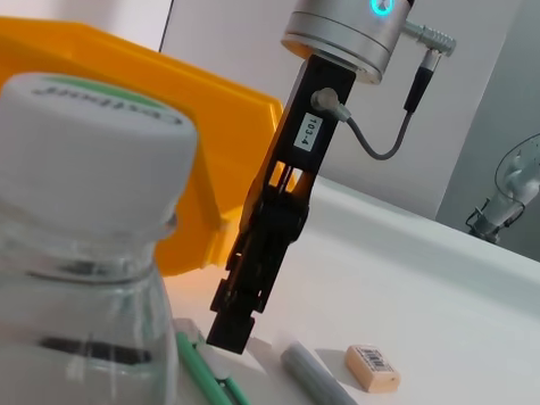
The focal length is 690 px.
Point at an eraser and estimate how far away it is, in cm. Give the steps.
Pixel: (371, 369)
Edge pixels: (351, 345), (390, 392)
Span in pixels = sqrt((390 - 351)^2 + (392 - 345)^2) = 61 px
Actual span ≈ 3.6 cm
Distance = focal length * actual span / span in pixels = 690 * 3.6 / 61 = 40.7 cm
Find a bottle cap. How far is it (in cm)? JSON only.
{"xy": [96, 157], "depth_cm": 10.6}
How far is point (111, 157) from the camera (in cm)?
10.7
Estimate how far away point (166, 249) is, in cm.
43.2
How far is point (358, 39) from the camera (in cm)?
33.1
